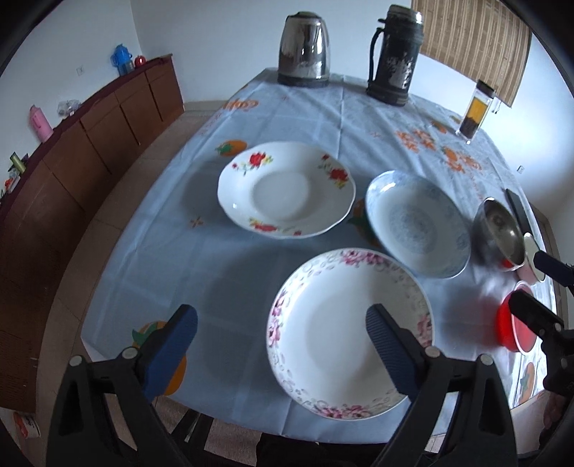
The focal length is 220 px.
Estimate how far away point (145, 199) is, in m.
0.303
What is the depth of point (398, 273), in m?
0.216
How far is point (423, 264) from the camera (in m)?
0.240
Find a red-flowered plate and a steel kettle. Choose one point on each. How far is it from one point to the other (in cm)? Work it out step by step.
Red-flowered plate: at (280, 188), depth: about 30.2 cm
Steel kettle: at (307, 68), depth: about 47.1 cm
Gap in the image plane: about 43.0 cm
Depth gap = 47.1 - 30.2 = 16.9 cm
Total distance = sqrt(gap in the image plane^2 + depth gap^2) = sqrt(43.0^2 + 16.9^2) = 46.2 cm
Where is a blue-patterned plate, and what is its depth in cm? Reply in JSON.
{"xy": [413, 218], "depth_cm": 27.8}
